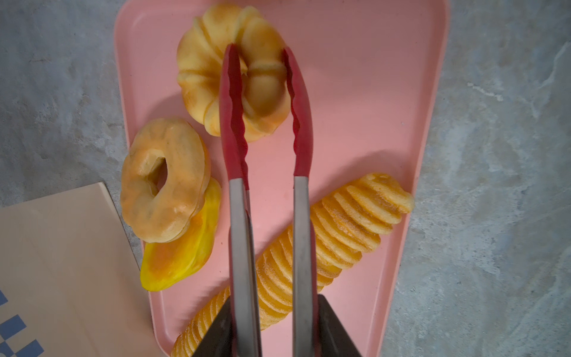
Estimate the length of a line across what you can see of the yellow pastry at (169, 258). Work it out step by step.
Actual span: about 10.8 cm
Opposite edges: (142, 286), (218, 210)
Span in pixels = sqrt((218 - 142)^2 + (286 - 210)^2) = 107 px
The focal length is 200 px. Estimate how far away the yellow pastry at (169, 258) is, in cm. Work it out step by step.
Distance = focal length * actual span / span in pixels = 200 * 10.8 / 107 = 20.2 cm
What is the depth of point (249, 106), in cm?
12.6
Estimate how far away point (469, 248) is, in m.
0.177
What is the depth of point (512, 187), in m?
0.159
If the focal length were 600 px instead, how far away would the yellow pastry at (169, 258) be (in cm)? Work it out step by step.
Distance = focal length * actual span / span in pixels = 600 * 10.8 / 107 = 60.6 cm
